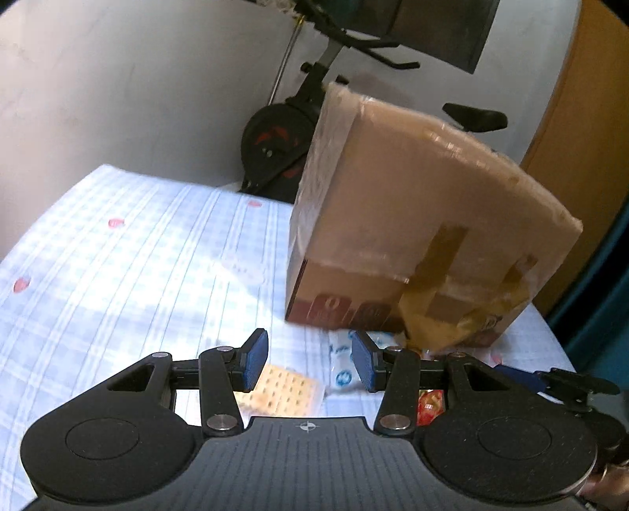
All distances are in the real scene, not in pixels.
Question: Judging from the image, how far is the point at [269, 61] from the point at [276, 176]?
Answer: approximately 58.5 centimeters

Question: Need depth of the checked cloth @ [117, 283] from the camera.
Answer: approximately 27.1 centimeters

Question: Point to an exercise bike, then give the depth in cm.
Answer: [290, 134], 116.3 centimeters

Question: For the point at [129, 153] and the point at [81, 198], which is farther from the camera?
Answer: the point at [129, 153]

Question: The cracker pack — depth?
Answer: approximately 22.8 centimeters

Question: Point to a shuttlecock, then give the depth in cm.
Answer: not in frame

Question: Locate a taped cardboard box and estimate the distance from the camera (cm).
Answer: [425, 220], 22.4 centimeters

